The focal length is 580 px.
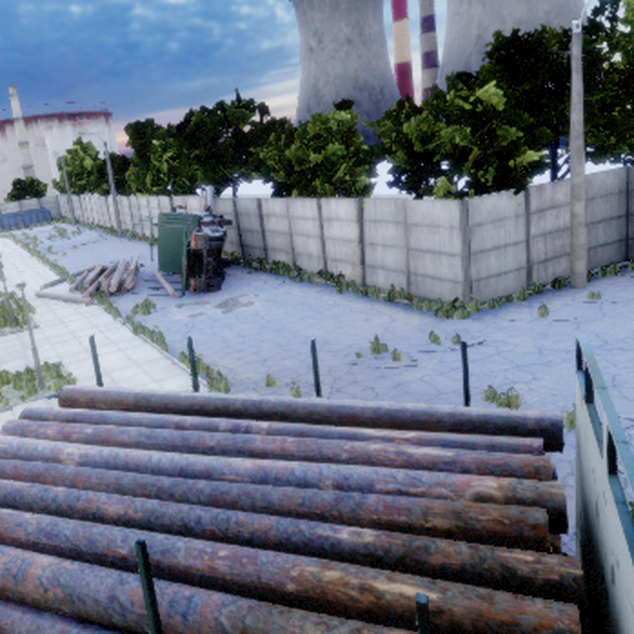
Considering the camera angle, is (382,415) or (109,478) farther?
(382,415)

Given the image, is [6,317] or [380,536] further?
[6,317]

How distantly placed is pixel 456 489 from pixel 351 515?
795 millimetres

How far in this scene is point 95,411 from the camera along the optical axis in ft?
20.8

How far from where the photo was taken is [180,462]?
5188 mm

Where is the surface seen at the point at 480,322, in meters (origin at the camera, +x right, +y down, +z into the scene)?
(4.97, 0.09, 19.71)

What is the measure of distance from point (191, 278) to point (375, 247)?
846 centimetres

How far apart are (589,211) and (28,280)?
3119 centimetres

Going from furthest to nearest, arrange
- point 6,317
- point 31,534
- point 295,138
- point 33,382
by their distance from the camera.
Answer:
point 295,138
point 6,317
point 33,382
point 31,534

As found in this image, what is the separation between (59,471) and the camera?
5.15m

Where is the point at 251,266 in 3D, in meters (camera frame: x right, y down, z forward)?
(-3.77, -2.85, 31.62)

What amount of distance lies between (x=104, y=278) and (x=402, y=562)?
27.7 meters

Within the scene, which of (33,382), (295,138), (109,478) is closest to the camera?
(109,478)

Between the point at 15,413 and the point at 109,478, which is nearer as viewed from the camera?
the point at 109,478

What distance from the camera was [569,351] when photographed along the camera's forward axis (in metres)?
16.8

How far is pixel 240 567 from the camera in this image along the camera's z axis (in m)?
3.82

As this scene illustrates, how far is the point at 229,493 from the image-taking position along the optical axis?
4648 mm

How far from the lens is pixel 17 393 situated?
16694 mm

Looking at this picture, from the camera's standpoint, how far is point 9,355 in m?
20.4

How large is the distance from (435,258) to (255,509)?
59.8 feet

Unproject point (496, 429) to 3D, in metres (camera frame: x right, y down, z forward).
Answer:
(1.51, 0.96, 5.53)

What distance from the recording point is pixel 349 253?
85.0 feet

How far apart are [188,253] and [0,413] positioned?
12551 millimetres
